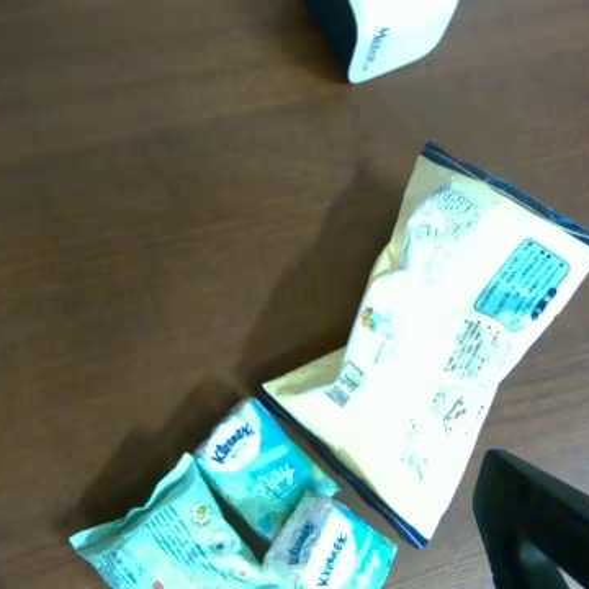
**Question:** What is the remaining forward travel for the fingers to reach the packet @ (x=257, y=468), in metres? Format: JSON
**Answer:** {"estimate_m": 0.158}

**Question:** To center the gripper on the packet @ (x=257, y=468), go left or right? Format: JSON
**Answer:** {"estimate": "right"}

